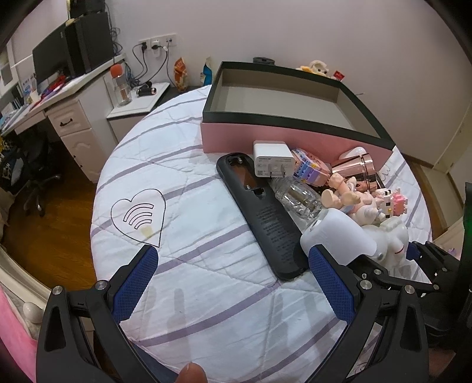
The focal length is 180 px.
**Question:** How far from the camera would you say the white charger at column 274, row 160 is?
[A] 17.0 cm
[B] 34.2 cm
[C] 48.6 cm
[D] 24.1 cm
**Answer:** [A] 17.0 cm

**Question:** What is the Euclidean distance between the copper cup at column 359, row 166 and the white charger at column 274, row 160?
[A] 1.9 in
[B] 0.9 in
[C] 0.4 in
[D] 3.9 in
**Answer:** [D] 3.9 in

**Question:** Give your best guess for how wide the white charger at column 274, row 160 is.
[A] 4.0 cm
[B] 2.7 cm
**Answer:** [A] 4.0 cm

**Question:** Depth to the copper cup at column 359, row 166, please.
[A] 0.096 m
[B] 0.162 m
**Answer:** [B] 0.162 m

